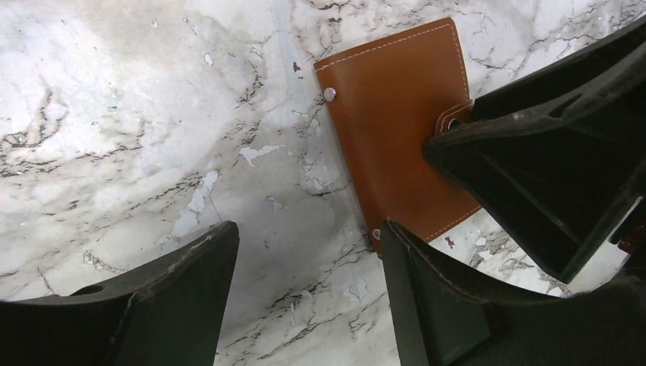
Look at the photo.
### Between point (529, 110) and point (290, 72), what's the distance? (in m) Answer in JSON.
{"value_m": 0.100}

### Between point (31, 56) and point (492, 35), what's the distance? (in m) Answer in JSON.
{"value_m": 0.226}

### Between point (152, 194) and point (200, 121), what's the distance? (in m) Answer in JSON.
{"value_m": 0.037}

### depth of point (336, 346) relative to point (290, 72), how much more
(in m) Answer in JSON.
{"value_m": 0.026}

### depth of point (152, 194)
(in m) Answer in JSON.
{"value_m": 0.139}

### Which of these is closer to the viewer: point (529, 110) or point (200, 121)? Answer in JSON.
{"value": "point (529, 110)"}

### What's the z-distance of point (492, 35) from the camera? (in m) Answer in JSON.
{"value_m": 0.197}

